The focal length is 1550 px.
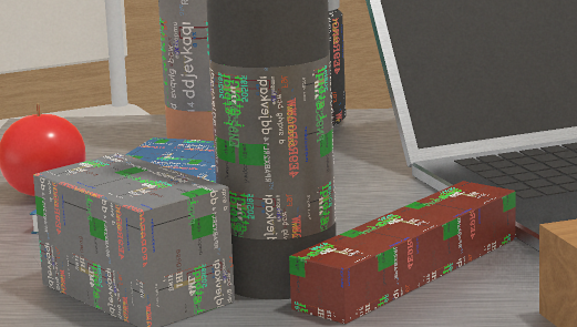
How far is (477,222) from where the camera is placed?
3.393 feet

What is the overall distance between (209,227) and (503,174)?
1.017 ft

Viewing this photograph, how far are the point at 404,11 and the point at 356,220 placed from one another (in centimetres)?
21.7

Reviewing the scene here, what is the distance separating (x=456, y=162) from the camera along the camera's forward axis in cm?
121.8

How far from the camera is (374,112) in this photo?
1.431 meters

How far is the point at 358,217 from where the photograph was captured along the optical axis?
1135 mm

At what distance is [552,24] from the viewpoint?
1299mm

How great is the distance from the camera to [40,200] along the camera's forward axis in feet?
3.289

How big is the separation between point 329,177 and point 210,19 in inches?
4.94

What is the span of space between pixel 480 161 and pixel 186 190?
0.341 m

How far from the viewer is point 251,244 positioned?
3.199 feet

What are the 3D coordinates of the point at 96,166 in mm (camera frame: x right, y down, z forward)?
(-125, 2, 1012)

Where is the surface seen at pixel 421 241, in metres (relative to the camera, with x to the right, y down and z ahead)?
(0.084, 0.049, 0.986)

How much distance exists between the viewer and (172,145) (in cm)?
128.9

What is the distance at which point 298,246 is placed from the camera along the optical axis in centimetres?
97.5

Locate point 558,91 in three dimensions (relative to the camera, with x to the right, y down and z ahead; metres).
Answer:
(0.221, -0.059, 1.282)

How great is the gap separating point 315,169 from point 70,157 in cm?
29.1
